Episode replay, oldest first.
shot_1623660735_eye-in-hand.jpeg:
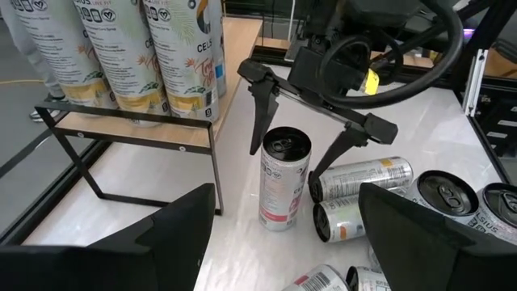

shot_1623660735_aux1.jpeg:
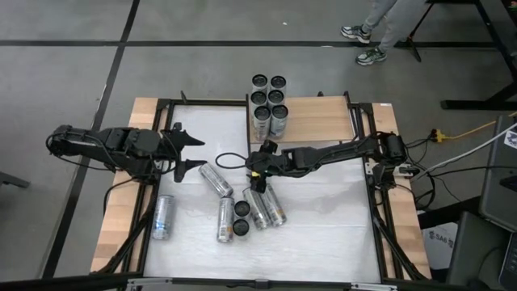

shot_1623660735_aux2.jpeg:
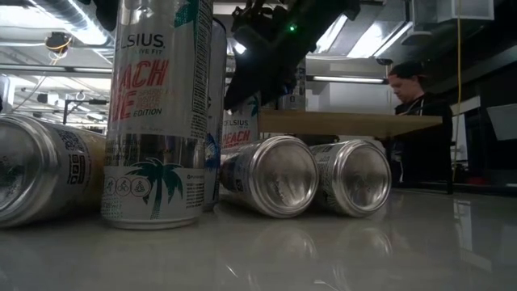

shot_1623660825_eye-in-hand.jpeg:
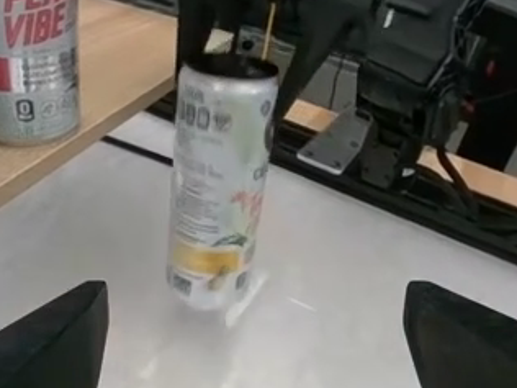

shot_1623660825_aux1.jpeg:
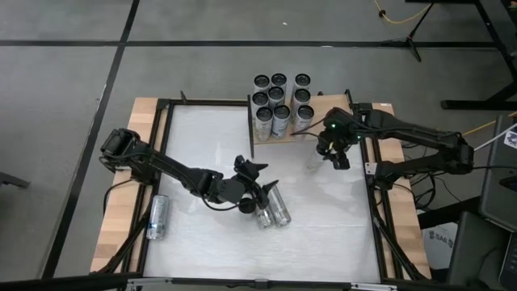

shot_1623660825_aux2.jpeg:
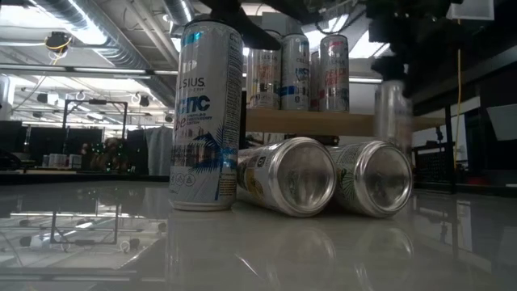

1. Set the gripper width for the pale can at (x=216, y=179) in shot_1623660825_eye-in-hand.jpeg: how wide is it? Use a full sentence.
The span of the pale can at (x=216, y=179) in shot_1623660825_eye-in-hand.jpeg from edge to edge is 55mm.
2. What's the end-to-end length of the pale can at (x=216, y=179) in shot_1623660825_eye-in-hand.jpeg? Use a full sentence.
The longest side of the pale can at (x=216, y=179) in shot_1623660825_eye-in-hand.jpeg is approximately 161mm.
